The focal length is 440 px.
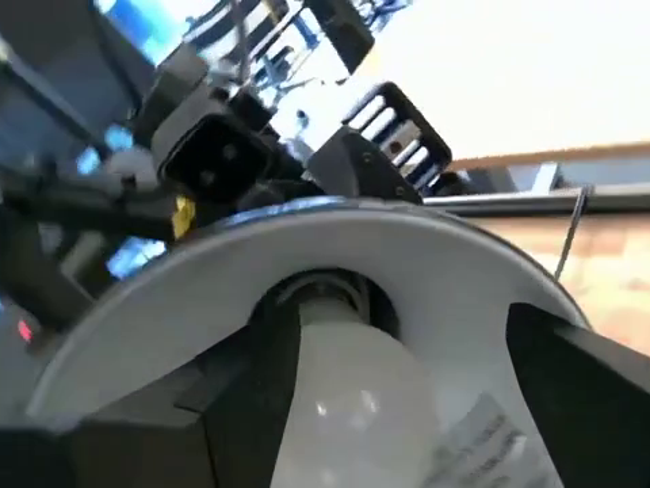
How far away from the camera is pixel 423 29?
1186mm

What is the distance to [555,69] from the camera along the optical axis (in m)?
0.718

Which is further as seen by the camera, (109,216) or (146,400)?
(109,216)

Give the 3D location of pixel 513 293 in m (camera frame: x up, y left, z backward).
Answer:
(-0.012, -0.047, -0.105)

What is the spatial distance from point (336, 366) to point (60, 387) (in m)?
0.067

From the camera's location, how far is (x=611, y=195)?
473 mm

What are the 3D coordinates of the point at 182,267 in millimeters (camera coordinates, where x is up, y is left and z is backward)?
(-6, 36, -115)

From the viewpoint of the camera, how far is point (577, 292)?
427 millimetres

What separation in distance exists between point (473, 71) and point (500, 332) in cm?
88.3

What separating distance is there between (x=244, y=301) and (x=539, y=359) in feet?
0.282

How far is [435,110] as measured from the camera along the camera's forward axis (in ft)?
2.842

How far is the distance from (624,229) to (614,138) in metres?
0.178

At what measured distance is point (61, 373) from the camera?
10.4cm

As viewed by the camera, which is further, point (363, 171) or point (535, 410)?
point (363, 171)

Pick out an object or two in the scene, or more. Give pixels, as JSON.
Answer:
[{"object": "small white rounded lightbulb", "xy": [359, 393]}]

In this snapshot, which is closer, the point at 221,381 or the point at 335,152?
the point at 221,381

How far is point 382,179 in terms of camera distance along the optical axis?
0.206m

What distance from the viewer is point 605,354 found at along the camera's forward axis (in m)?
0.070
